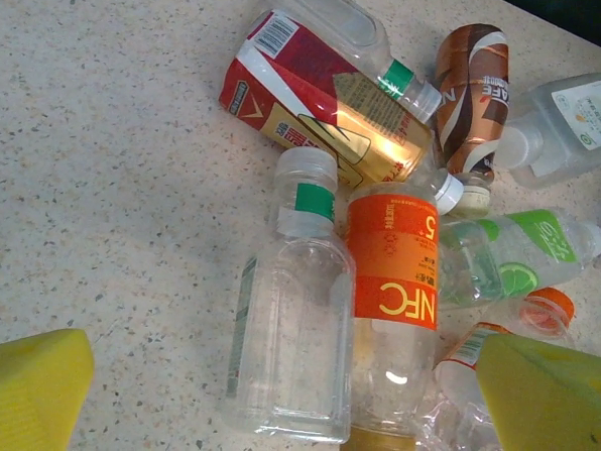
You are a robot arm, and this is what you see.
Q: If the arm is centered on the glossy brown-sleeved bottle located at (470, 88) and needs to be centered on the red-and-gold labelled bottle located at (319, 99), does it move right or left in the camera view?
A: Left
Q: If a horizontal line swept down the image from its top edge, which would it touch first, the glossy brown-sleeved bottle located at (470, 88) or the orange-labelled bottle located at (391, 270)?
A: The glossy brown-sleeved bottle
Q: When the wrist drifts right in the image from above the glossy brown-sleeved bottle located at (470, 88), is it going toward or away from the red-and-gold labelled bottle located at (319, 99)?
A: Away from
